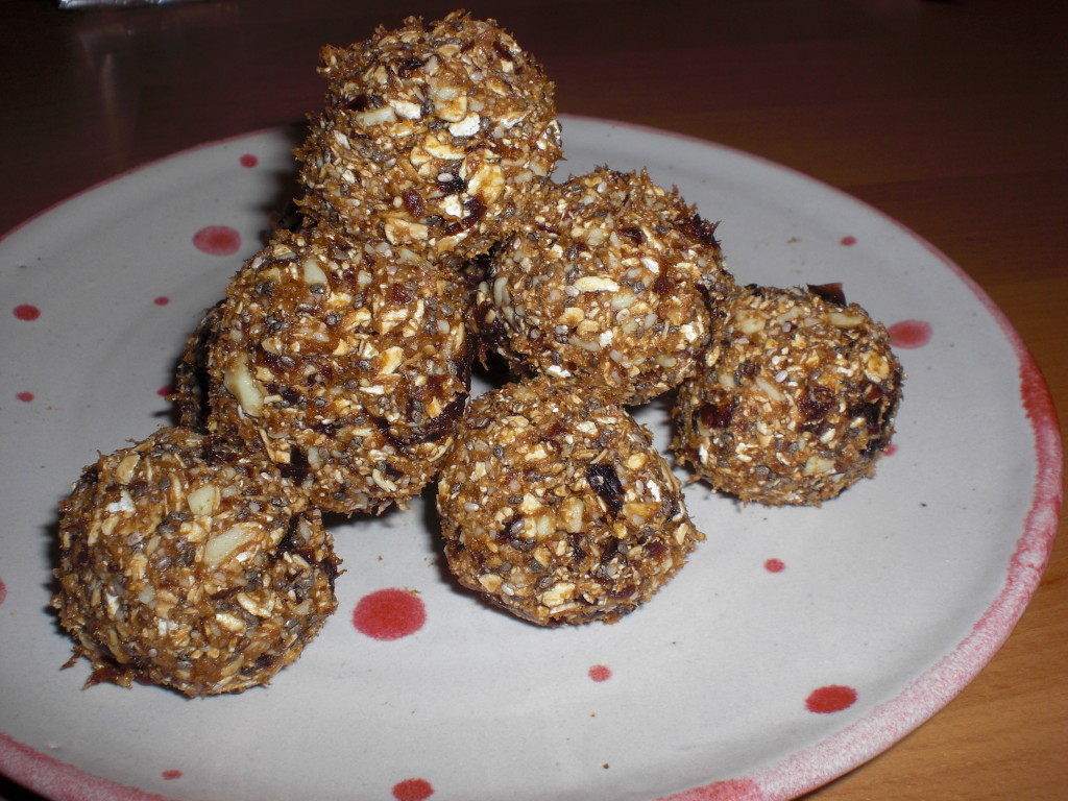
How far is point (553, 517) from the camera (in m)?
0.17
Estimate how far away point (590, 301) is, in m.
0.19
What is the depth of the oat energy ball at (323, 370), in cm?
17.8
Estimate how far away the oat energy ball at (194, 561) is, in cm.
18.4
